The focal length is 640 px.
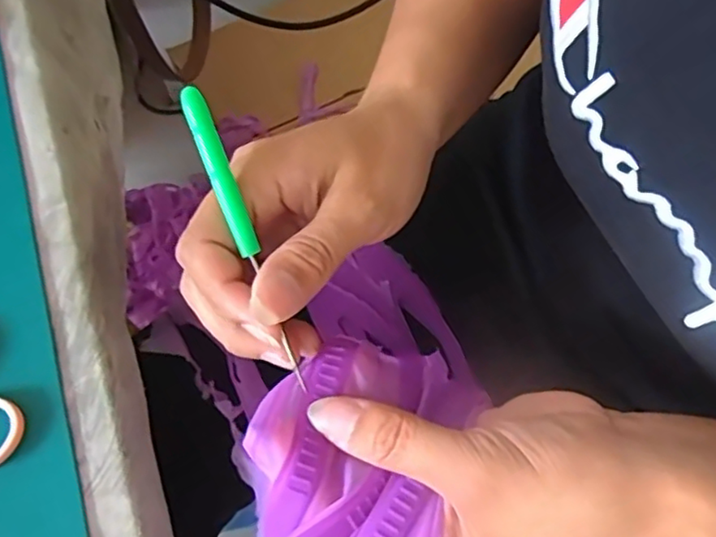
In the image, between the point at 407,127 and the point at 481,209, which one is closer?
the point at 407,127

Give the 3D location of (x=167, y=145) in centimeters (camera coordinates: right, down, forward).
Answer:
(-32.3, -20.9, 108.0)

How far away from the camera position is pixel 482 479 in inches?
8.12

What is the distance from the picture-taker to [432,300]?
41.5cm

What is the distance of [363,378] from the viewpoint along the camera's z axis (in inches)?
9.64

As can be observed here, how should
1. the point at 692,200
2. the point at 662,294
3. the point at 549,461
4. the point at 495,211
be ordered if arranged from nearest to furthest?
the point at 549,461, the point at 692,200, the point at 662,294, the point at 495,211

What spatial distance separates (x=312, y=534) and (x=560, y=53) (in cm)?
21.1

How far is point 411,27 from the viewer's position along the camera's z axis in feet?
1.05

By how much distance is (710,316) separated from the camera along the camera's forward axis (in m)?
0.24

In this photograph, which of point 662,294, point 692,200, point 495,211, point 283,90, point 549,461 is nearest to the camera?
point 549,461

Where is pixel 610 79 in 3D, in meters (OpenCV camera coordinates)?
(0.095, -0.071, 0.238)

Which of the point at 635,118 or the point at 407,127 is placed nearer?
the point at 635,118

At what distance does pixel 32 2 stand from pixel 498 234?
29.9 cm

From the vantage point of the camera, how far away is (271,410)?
22.8cm

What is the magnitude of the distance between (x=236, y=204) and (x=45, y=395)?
0.11 m

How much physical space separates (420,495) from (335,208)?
108mm

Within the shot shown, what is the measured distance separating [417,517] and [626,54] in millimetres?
180

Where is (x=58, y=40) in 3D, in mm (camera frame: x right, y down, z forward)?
(-177, -135, 375)

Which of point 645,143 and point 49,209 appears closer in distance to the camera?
point 645,143

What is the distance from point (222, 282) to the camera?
22.2 centimetres

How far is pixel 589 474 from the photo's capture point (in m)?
0.20

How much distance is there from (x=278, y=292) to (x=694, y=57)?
0.16 metres

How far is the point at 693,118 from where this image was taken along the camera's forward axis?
21.5 cm
